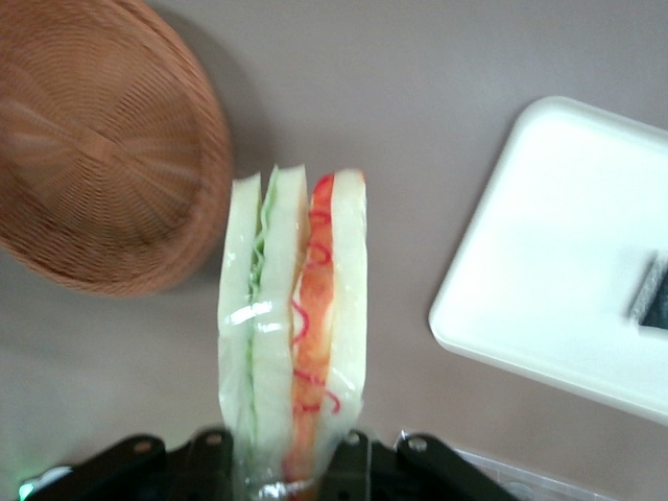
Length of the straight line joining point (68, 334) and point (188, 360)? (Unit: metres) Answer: The Euclidean distance from point (68, 334) to point (188, 360) measures 0.159 meters.
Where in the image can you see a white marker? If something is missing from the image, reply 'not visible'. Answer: not visible
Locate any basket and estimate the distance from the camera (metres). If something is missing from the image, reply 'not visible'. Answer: (99, 141), 0.405 meters
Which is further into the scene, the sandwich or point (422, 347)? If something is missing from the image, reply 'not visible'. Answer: Comparing the sandwich with point (422, 347), the object at greater depth is point (422, 347).
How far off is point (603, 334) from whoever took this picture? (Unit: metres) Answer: The estimated depth of point (603, 334) from the camera is 0.425 meters.
